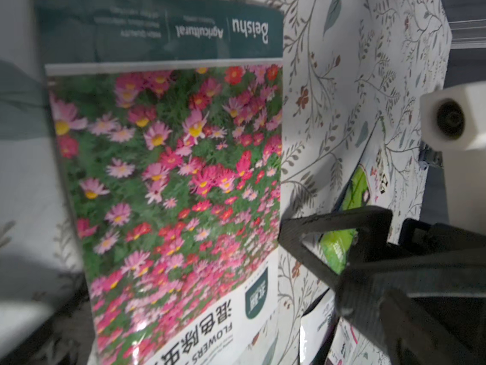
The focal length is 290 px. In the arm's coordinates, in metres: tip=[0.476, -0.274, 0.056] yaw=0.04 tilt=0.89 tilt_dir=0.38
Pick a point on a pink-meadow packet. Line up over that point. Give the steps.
Pink-meadow packet: pixel (162, 67)
Going straight down, the gripper lands at: (167, 261)
Offset right in the picture ~ 0.002 m
Offset up in the picture ~ 0.072 m
Picture right, in the arm's axes = (cos(yaw), sin(yaw)) = (cos(0.04), sin(0.04)) = (0.999, 0.040)
Picture up, in the arm's axes = (-sin(yaw), cos(yaw)) = (-0.040, 0.999)
Move = offset right * picture right + offset up * picture up = 0.002 * (0.999, 0.040) + 0.072 * (-0.040, 0.999) = (-0.001, 0.072) m
Goal = tip + move = (0.476, -0.274) + (-0.001, 0.072) = (0.475, -0.202) m
Distance to move = sqrt((-0.001)**2 + 0.072**2) = 0.072 m
Already lined up (within 0.02 m)? 0.072 >= 0.02, so no
